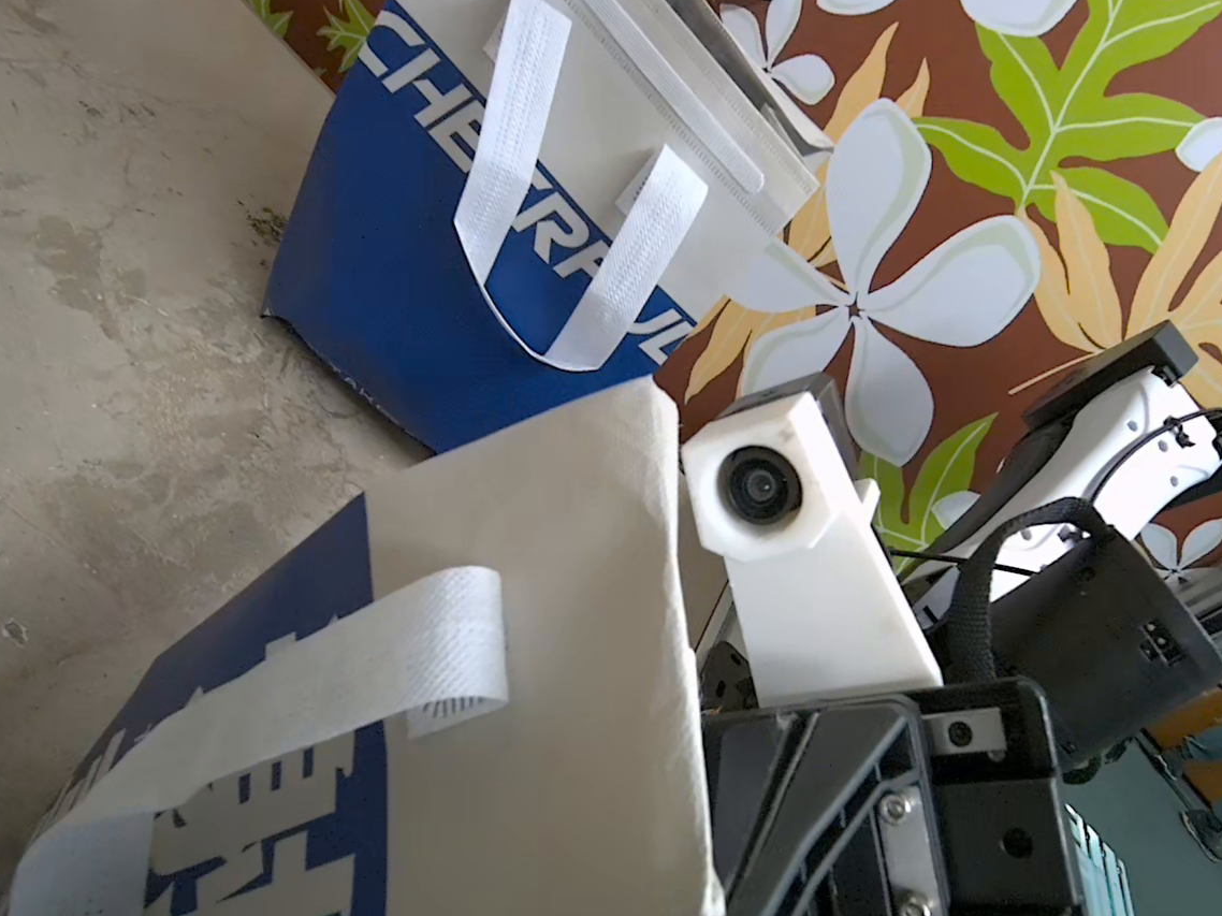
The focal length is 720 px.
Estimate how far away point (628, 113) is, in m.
0.322
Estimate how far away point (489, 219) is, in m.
0.327
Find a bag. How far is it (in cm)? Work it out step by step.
Position in the image: (498, 266)
Opposite edges: (344, 379), (671, 4)
Span in pixels = sqrt((671 - 344)**2 + (379 - 4)**2) = 498 px
Actual span ~ 24.7 cm
Distance from the camera = focal length * actual span / span in pixels = 720 * 24.7 / 498 = 35.7 cm
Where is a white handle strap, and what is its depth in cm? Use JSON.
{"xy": [534, 29], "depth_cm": 30.5}
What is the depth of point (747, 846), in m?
0.137
